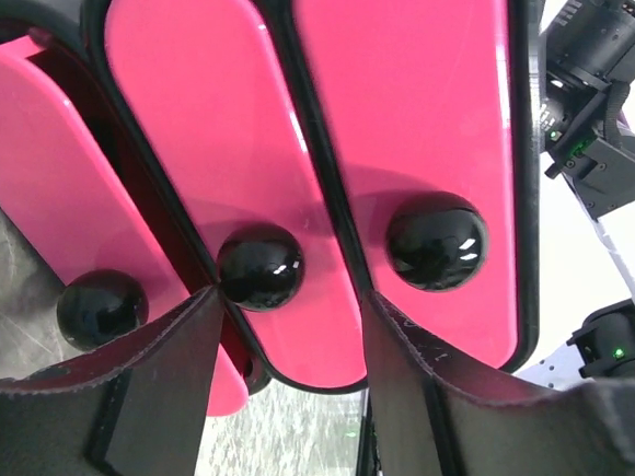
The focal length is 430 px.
From the camera's point of view, is pixel (119, 120) more than 21 centimetres away? Answer: No
Q: distance between pixel (125, 185) and pixel (160, 102)? Measure in centimeters. Just the number. Answer: 3.1
closest to cam between pixel (522, 331) and pixel (285, 207)? Answer: pixel (285, 207)
Of pixel (390, 95) and pixel (188, 282), which is a longer way from the camera? Answer: pixel (188, 282)
what is distance of pixel (125, 185) to the camera
Measure in centimeters. Just the number. Answer: 13.8
Could you tell me how far apart pixel (119, 120) and pixel (188, 282) really are? Measure in centimeters. Just the number. Answer: 6.2
